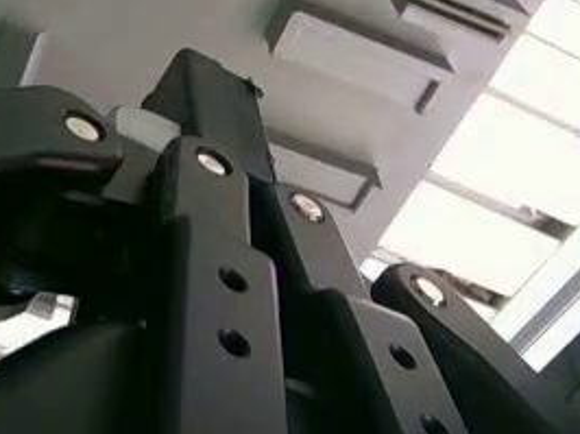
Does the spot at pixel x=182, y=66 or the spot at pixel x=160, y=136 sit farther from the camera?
the spot at pixel x=182, y=66
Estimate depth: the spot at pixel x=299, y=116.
0.296m
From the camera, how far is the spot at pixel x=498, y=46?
0.290m
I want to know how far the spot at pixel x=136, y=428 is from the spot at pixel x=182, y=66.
0.096m
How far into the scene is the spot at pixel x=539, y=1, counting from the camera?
0.281m
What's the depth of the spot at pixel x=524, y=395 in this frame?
0.114m
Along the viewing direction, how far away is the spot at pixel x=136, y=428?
0.077m
